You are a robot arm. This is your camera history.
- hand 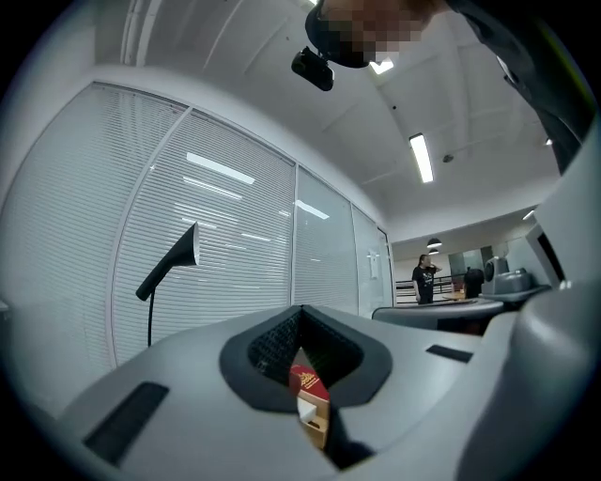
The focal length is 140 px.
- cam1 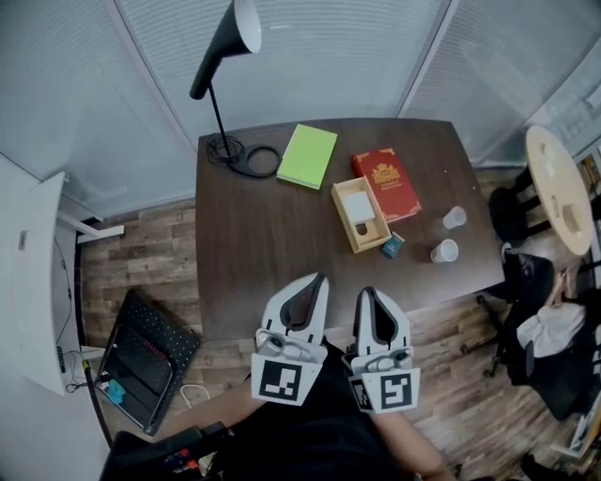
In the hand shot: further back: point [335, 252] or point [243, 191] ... Point [335, 252].
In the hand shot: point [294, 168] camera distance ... 1.26 m.
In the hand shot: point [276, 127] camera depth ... 1.21 m.
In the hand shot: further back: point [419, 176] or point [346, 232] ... Point [419, 176].
